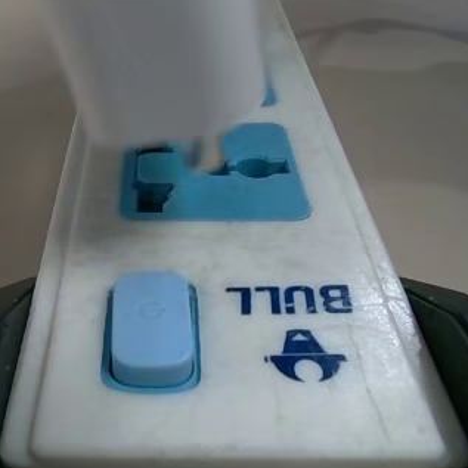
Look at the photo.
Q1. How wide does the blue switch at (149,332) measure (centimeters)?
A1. 1.2 centimeters.

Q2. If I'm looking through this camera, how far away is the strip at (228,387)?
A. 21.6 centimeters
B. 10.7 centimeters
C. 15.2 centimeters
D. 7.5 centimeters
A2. D

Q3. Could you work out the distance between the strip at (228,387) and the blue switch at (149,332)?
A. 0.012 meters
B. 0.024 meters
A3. A

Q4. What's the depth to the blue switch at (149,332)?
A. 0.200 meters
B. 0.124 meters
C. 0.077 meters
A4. C

